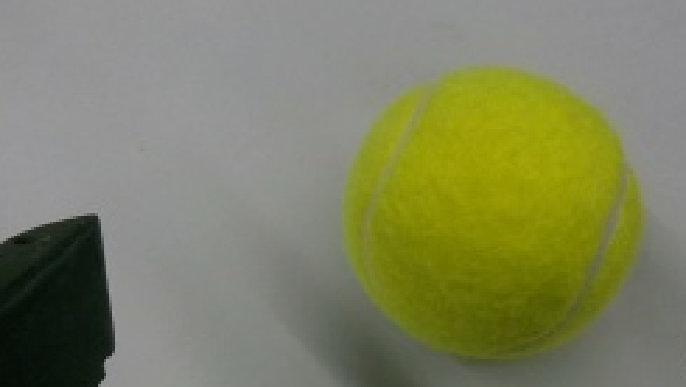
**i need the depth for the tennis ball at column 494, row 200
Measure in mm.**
113 millimetres

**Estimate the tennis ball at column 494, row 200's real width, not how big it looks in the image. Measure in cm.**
6.1 centimetres

